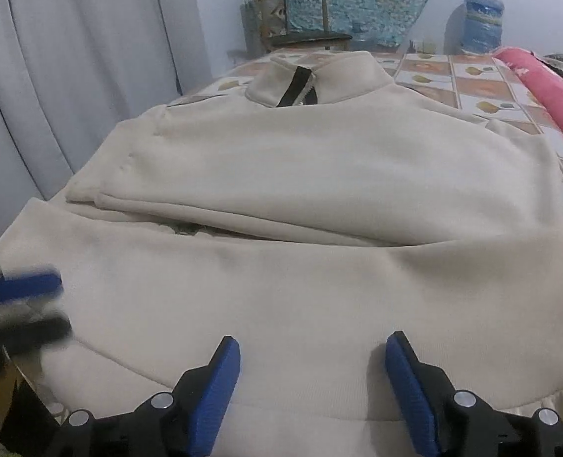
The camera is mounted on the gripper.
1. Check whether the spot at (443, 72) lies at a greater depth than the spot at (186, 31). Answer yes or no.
no
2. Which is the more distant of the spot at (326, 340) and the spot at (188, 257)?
the spot at (188, 257)
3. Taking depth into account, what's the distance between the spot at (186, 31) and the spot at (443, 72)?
approximately 1.672m
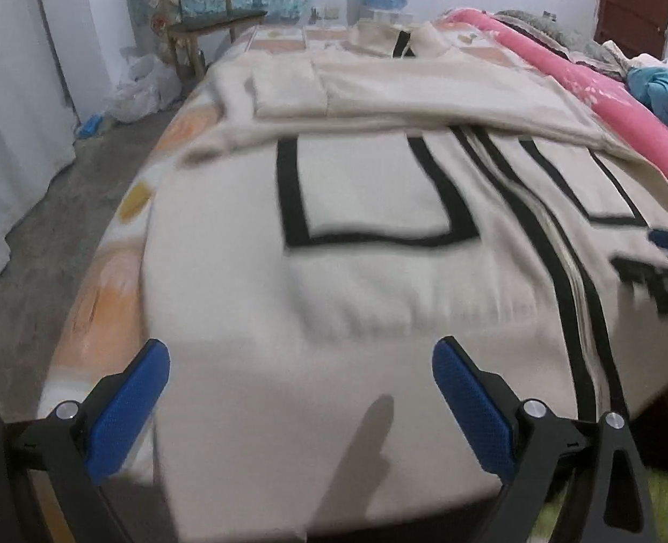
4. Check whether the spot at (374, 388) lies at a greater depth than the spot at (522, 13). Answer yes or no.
no
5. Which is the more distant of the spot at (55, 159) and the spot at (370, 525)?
the spot at (55, 159)
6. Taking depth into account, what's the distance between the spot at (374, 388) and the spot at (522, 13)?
approximately 1.017m
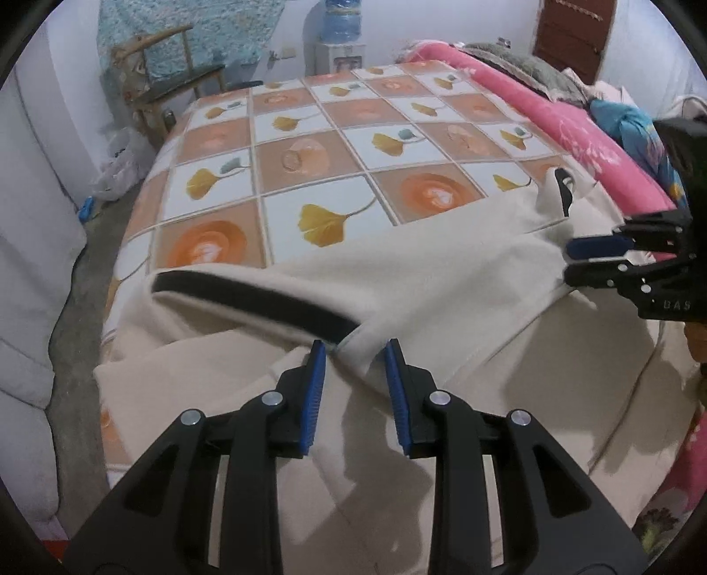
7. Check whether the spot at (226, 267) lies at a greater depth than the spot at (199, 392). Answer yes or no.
yes
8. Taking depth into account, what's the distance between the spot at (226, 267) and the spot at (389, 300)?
approximately 0.089m
